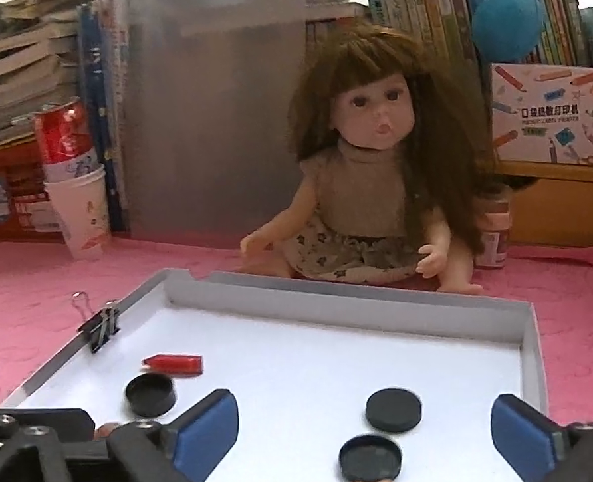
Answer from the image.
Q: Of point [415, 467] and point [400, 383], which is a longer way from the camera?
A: Point [400, 383]
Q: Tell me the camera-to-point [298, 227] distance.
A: ~18.1 in
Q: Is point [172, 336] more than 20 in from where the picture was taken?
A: No
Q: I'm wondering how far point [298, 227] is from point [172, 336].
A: ~6.1 in
